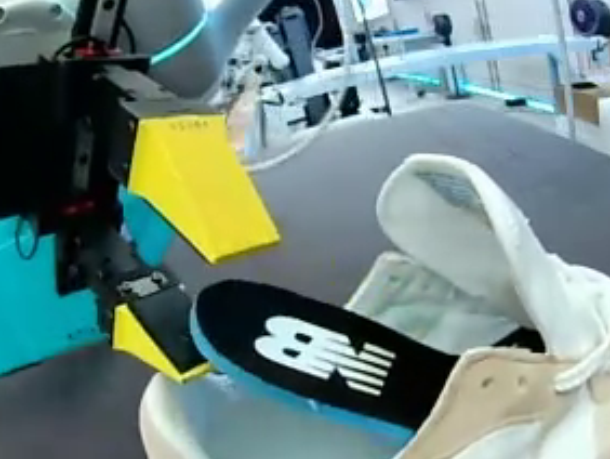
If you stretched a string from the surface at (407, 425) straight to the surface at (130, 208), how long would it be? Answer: approximately 52.5 centimeters
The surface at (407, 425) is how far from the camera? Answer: approximately 12.0 centimeters
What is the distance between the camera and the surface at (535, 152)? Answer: approximately 60.4 centimeters
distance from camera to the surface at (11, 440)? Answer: approximately 32.4 centimeters
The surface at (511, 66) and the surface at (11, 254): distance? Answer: approximately 482.7 centimeters
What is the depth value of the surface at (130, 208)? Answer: approximately 57.0 centimeters
